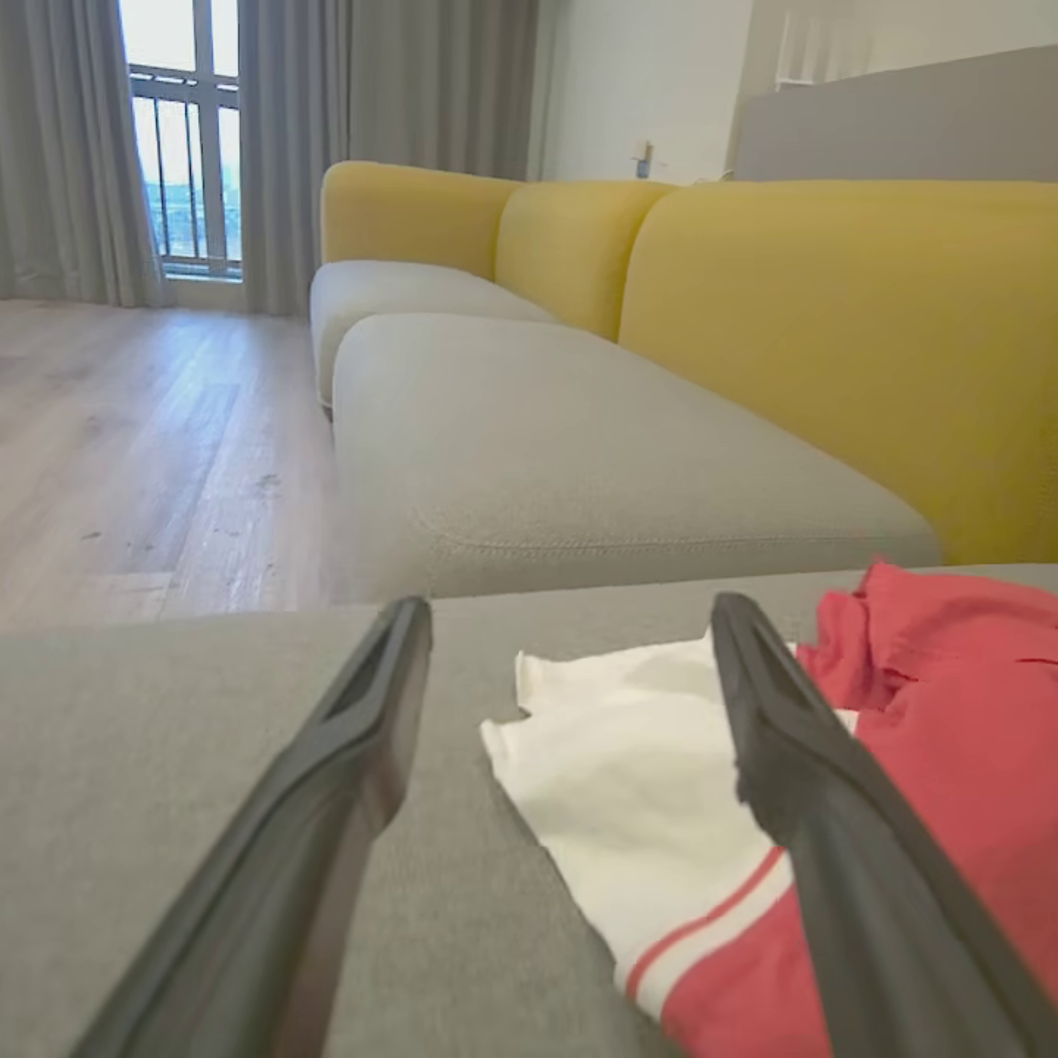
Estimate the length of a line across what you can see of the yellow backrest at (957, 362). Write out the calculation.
Physical span ≈ 41.4 cm
Edges: (944, 546), (970, 184)
Span in pixels = √((970 - 944)² + (546 - 184)²) = 363 px
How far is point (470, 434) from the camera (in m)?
0.722
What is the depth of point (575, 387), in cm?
93.2
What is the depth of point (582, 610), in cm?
40.0
